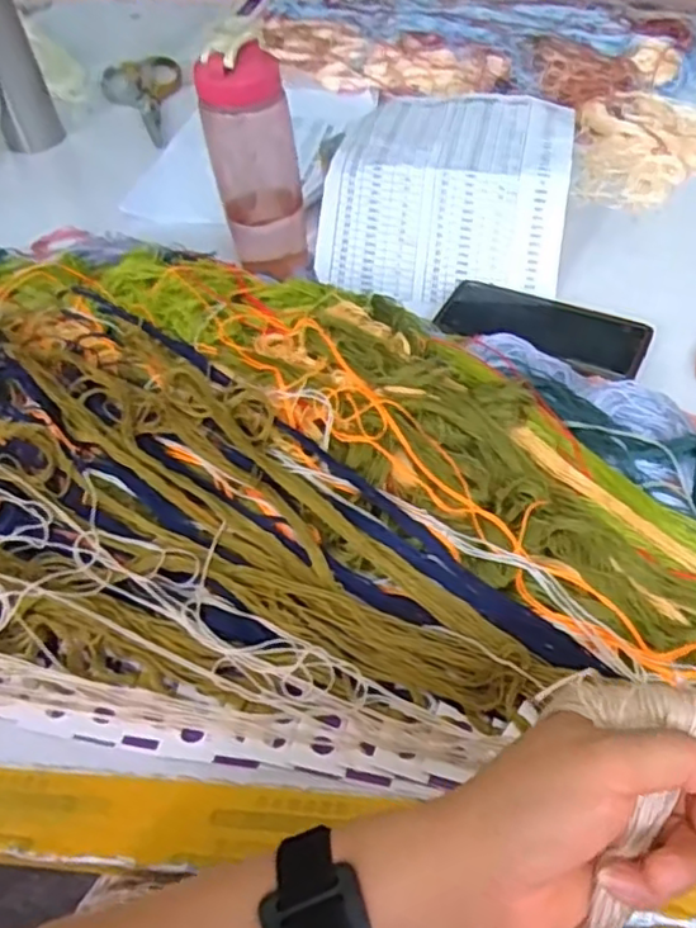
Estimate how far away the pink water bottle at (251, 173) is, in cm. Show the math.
Endpoints: (242, 46), (291, 277)
True span ≈ 19.2 cm
Span in pixels = √((291 - 242)² + (277 - 46)²) = 236 px
Focal length ≈ 770 px
Depth = focal length · true span / span in pixels = 770 · 19.2 / 236 = 62.6 cm
